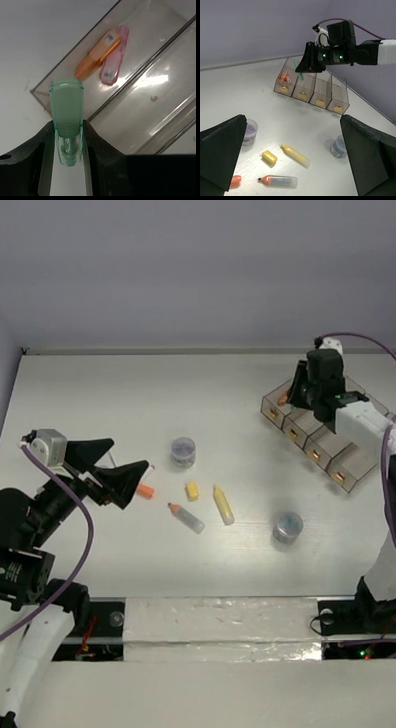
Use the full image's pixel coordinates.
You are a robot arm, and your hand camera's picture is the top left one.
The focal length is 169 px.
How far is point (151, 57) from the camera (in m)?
0.244
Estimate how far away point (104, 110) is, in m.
0.257
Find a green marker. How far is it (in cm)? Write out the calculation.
Position in the image: (66, 114)
Edges: (53, 122), (82, 122)
Size in the image = 82 − 53 = 29 px
Physical size ≈ 2.5 cm
Distance = focal length × physical size ÷ size in the image = 169 × 2.5 ÷ 29 = 14.6 cm
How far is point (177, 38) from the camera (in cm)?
23.7
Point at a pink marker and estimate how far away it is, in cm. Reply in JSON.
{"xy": [114, 59], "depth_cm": 24.4}
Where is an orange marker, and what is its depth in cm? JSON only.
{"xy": [99, 54], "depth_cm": 24.4}
